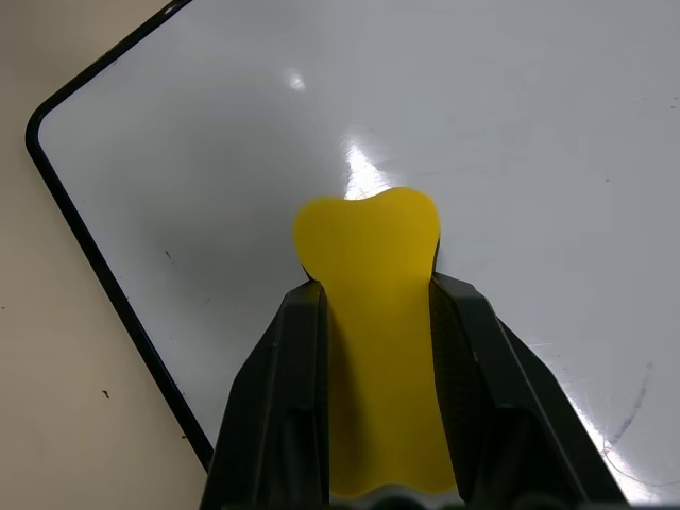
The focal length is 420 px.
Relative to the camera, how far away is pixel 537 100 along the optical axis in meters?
0.12

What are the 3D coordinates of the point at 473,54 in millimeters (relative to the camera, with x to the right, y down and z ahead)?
(40, -57, 120)

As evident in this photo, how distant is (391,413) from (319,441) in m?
0.03

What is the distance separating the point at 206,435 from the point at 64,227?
73 millimetres

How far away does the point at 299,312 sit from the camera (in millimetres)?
78

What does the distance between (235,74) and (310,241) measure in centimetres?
6.6

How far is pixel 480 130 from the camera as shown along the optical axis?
0.12 metres

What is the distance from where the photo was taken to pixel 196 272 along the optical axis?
0.12 metres

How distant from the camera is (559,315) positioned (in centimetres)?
10.2

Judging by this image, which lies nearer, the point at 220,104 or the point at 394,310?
the point at 394,310

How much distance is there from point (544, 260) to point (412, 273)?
0.124ft

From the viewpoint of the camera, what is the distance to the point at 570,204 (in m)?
0.11

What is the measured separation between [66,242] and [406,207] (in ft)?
0.32

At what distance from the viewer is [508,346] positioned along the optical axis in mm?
68

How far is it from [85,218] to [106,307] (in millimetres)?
30

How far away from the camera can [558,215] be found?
10.9cm

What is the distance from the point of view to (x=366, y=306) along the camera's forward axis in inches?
3.69

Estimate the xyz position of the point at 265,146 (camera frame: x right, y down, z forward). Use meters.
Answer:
(-0.021, -0.032, 0.124)

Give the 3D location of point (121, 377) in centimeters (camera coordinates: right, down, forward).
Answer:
(-5.6, 3.3, 11.0)
